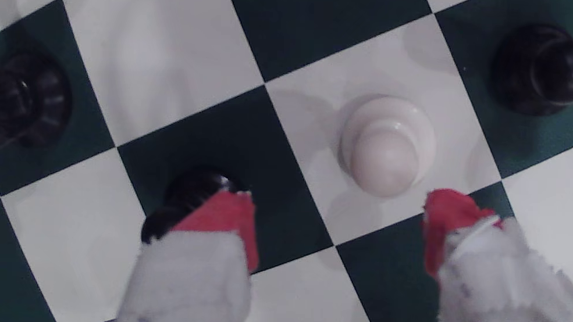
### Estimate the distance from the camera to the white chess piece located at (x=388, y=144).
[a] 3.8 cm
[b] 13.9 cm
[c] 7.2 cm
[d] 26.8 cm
[b] 13.9 cm

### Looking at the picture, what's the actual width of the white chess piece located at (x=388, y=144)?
1.9 cm

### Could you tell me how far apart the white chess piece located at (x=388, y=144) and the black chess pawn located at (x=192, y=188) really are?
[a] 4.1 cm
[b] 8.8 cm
[a] 4.1 cm

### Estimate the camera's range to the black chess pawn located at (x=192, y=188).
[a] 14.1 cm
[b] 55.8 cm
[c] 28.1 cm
[a] 14.1 cm

